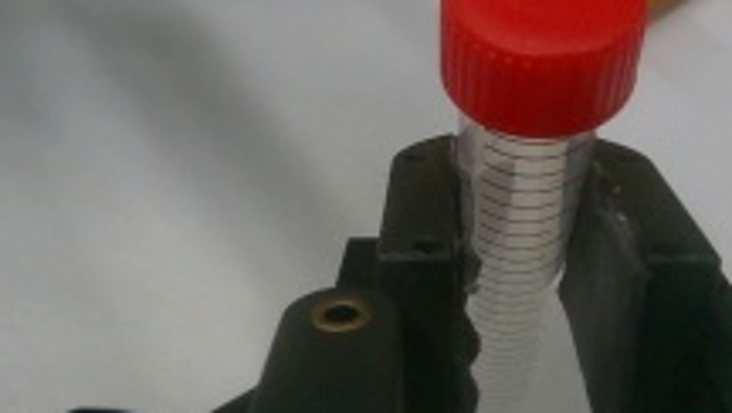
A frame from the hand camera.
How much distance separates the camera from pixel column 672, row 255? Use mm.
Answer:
73 millimetres.
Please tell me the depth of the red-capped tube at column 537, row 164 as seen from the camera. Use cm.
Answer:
7.5 centimetres.
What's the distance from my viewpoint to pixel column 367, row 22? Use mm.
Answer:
311 millimetres.
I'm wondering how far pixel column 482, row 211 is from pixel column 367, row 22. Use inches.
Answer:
9.4 inches.
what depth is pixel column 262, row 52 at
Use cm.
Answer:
30.3 centimetres.
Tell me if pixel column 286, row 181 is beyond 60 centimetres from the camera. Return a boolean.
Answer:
False
